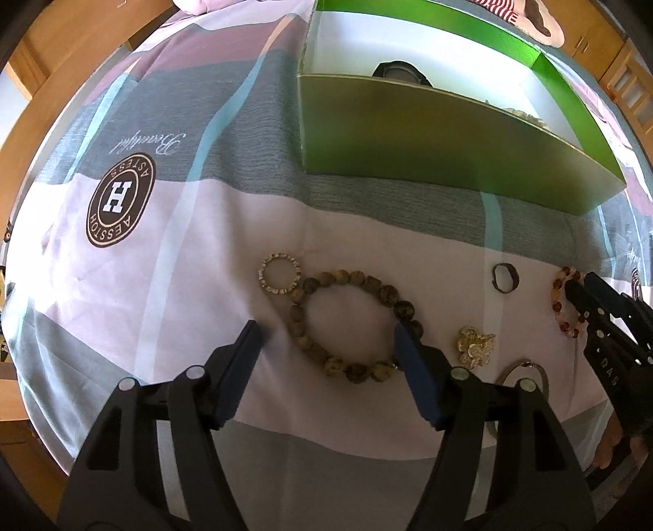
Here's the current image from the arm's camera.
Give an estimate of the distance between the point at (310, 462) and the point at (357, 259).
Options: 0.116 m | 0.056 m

0.116 m

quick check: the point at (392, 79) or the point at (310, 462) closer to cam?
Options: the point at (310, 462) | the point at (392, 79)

the point at (392, 79)

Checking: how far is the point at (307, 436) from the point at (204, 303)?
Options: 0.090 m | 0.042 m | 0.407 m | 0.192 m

0.090 m

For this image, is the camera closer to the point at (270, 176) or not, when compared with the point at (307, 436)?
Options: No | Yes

No

